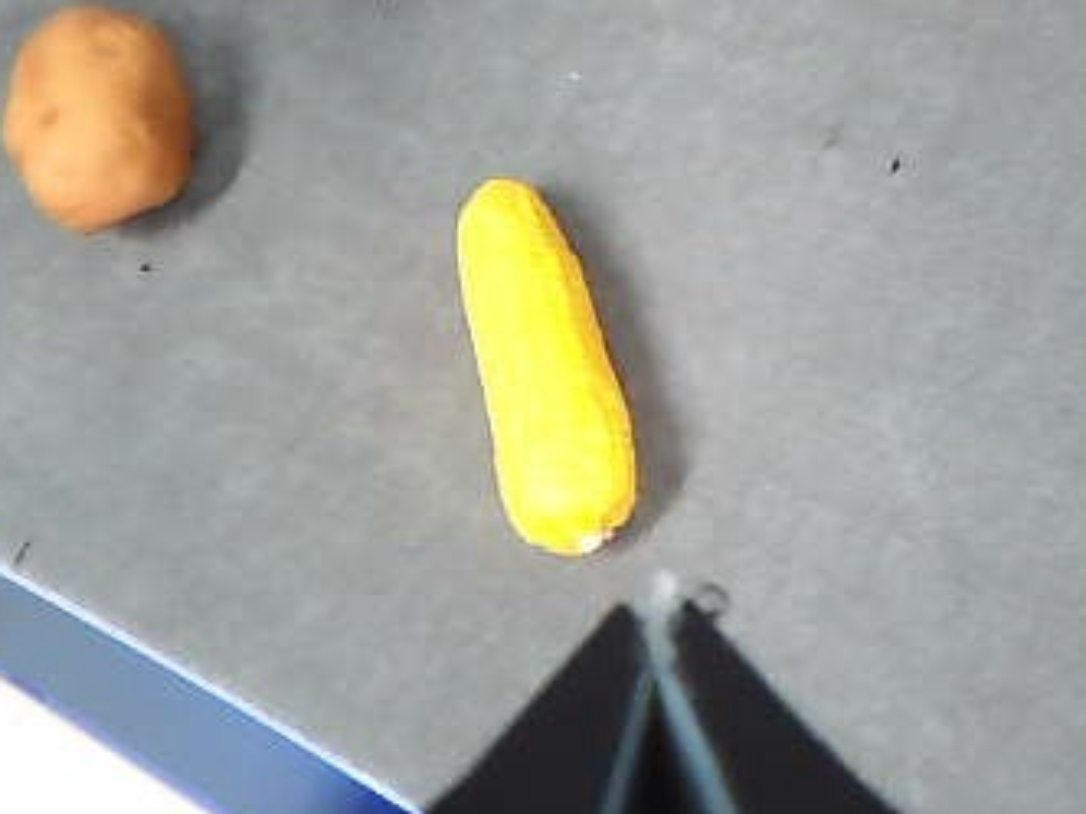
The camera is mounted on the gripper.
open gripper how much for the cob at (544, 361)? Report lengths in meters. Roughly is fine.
0.04 meters
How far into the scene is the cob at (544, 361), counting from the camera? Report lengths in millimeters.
459 millimeters
